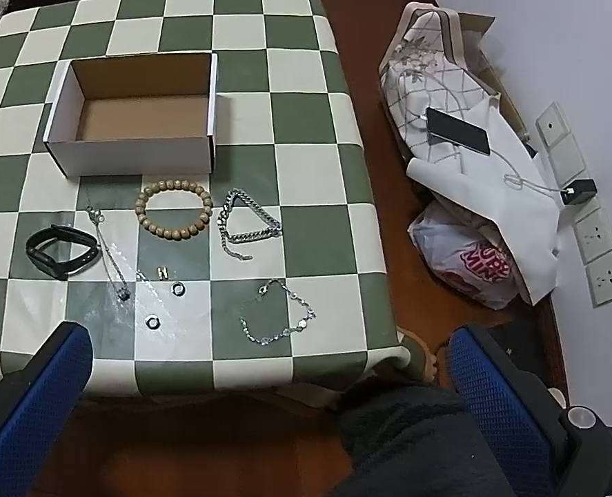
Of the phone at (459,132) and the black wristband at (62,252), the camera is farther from the phone.
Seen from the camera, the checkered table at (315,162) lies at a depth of 49 cm.
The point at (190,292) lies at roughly 41 cm from the camera.
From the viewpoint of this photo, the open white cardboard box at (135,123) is 47 cm away.
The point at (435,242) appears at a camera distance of 89 cm.
